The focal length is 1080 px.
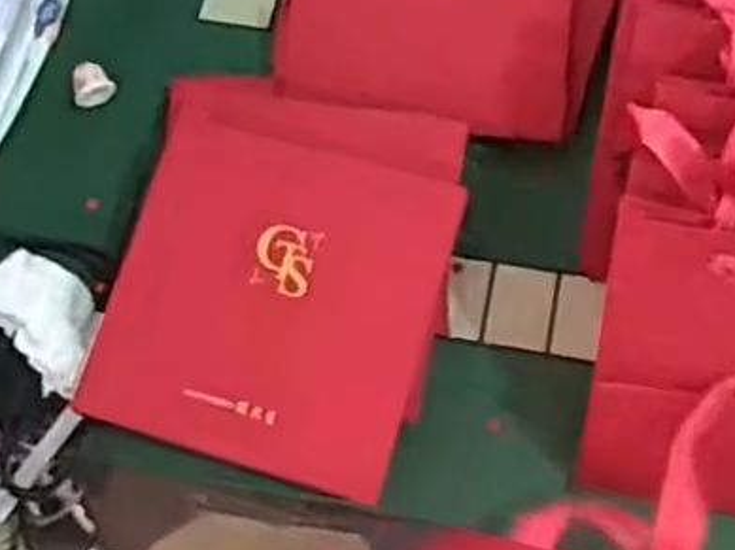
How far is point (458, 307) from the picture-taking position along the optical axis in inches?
19.98

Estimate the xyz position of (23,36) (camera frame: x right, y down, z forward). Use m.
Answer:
(-0.179, -0.125, 0.568)

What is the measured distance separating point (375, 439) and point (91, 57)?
0.26m

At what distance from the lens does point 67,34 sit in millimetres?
573

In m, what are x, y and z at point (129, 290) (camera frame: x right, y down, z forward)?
(-0.105, 0.006, 0.489)

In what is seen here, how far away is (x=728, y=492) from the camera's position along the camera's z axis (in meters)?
0.43

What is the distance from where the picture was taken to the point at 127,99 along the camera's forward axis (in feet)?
1.84

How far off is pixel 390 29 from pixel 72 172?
0.17 metres

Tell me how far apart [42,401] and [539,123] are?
26.4cm

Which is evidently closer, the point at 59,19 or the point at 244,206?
the point at 244,206

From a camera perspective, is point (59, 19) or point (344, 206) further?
point (59, 19)

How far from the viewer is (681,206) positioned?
0.40 meters

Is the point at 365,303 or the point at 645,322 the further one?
the point at 365,303

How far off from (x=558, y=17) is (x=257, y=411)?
23.5 cm

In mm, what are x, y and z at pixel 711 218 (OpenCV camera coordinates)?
(128, -21, 397)

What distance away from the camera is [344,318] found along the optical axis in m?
0.47

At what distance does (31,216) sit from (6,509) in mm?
142

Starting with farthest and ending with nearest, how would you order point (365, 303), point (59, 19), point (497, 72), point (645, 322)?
1. point (59, 19)
2. point (497, 72)
3. point (365, 303)
4. point (645, 322)

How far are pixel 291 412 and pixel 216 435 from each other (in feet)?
0.11

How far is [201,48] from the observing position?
56.9 centimetres

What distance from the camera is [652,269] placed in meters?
0.41

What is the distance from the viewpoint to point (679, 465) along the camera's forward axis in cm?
41.2

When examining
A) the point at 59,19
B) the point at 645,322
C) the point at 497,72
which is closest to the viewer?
the point at 645,322
